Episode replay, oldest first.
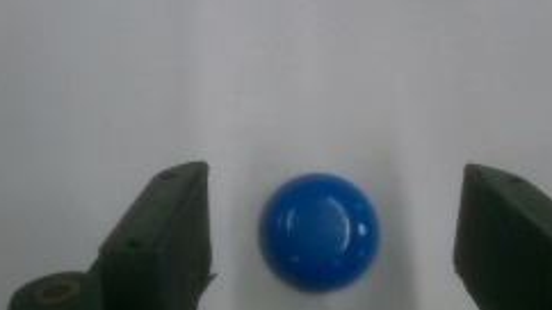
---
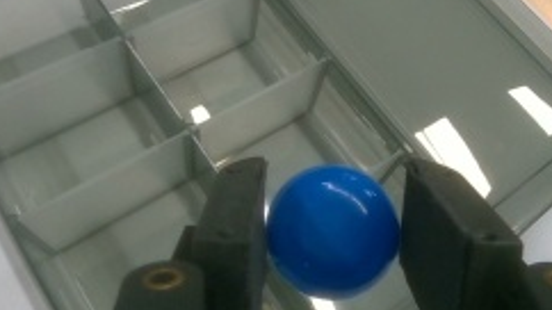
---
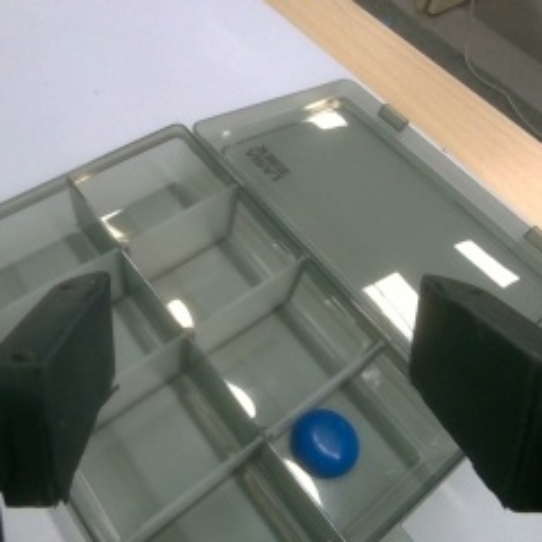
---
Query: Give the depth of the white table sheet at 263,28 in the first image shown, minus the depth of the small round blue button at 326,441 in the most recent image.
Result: -2.8 inches
